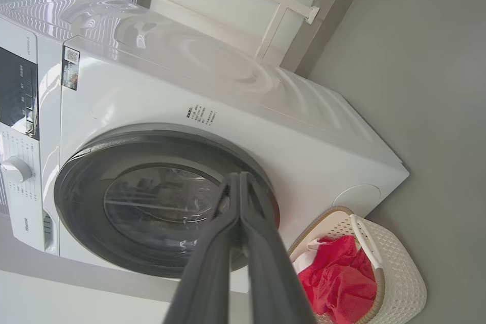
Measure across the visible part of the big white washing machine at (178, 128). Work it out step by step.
Real span ≈ 86.7 cm
Endpoints: (0, 151), (350, 106)
Span in the image = sqrt((350 - 0)^2 + (151 - 106)^2) = 353 px
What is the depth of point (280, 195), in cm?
54.0
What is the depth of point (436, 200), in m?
0.48
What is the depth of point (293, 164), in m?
0.49
